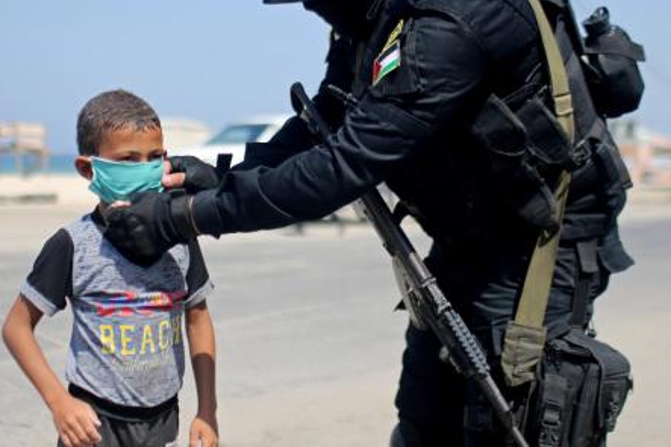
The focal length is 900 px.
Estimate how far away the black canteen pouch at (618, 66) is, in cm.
236.1
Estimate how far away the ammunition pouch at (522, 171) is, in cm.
207.2
